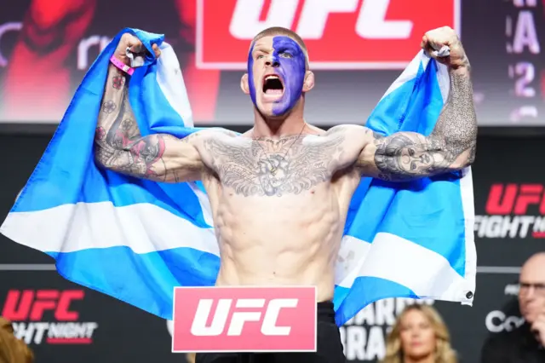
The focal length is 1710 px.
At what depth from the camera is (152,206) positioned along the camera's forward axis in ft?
18.8

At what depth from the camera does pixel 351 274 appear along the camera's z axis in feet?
18.6

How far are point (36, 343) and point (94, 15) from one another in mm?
1373

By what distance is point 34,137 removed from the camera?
279 inches

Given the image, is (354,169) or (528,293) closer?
(354,169)

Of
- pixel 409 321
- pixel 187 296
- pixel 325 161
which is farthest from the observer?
pixel 409 321

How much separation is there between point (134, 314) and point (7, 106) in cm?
100

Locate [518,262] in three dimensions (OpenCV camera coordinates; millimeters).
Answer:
(986, 323, 6860)

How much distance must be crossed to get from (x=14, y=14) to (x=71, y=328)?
51.9 inches

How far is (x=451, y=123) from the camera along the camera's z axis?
5309 millimetres

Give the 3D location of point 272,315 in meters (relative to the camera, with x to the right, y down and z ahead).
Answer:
(0.00, 0.33, 4.21)

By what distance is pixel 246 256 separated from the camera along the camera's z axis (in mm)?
5037

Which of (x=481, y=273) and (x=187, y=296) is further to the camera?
(x=481, y=273)

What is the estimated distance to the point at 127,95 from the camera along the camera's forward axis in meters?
5.64

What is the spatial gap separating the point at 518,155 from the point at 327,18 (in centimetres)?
96

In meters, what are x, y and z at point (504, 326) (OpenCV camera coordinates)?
(0.93, 0.58, 6.83)

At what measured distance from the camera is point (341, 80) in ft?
22.9

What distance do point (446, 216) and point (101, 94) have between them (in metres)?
1.18

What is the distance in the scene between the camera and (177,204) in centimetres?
579

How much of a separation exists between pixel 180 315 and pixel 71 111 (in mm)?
1429

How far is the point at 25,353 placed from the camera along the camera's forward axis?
640cm

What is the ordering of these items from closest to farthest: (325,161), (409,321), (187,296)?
(187,296) < (325,161) < (409,321)

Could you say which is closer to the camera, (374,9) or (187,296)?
(187,296)
